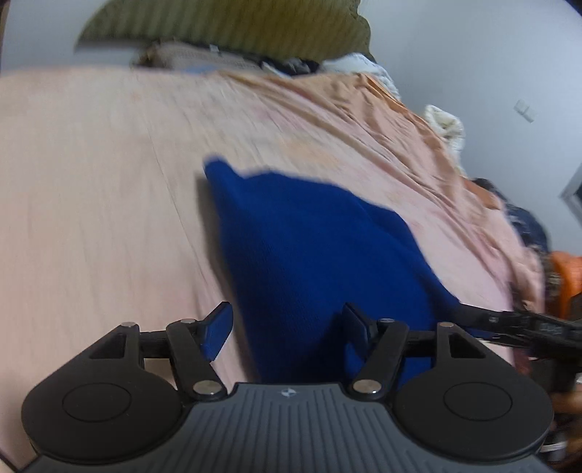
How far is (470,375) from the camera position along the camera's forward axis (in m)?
0.055

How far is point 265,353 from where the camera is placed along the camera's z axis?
0.147 meters

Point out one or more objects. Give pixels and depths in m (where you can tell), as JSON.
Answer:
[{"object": "pink bed sheet", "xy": [91, 181], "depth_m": 0.196}, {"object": "olive ribbed headboard", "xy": [226, 26], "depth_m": 1.023}, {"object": "deep blue knitted garment", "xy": [309, 237]}]

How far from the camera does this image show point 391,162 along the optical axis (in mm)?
488

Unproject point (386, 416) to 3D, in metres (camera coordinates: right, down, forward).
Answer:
(0.022, 0.039, 0.048)

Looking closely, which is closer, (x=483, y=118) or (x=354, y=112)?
(x=354, y=112)

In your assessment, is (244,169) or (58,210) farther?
(244,169)

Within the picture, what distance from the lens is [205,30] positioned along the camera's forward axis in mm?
990

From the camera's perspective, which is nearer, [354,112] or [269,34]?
[354,112]

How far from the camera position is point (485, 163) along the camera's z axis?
4.902ft

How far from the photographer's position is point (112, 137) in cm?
25.1

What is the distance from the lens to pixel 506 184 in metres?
1.402

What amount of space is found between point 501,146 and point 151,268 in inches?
82.67

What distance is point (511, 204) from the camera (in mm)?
690

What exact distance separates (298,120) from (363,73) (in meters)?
0.390

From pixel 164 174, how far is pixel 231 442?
0.254m

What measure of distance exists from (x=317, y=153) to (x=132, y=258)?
328 millimetres

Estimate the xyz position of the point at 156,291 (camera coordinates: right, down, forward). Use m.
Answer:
(-0.086, 0.032, 0.163)
